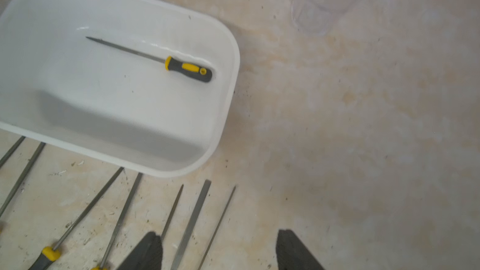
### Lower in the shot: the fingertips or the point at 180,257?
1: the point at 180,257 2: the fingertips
1: the point at 180,257

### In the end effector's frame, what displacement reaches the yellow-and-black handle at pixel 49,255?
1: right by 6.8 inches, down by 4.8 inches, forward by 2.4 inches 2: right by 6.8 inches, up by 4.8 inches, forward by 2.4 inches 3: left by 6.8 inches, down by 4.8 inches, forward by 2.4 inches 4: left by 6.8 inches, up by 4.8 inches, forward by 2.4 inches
3: left by 6.8 inches, down by 4.8 inches, forward by 2.4 inches

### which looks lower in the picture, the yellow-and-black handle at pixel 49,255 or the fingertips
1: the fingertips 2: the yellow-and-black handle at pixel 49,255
2: the yellow-and-black handle at pixel 49,255

